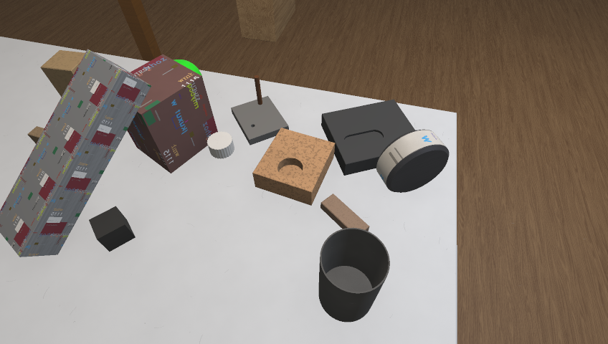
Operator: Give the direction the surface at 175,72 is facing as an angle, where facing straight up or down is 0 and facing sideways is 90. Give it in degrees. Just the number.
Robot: 0
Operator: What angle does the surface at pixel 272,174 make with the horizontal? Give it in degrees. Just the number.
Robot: 1
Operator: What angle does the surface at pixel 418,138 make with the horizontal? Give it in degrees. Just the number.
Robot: 3
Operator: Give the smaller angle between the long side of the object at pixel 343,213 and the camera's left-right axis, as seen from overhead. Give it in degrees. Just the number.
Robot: 49
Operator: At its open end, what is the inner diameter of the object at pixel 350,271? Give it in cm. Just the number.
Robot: 5.8
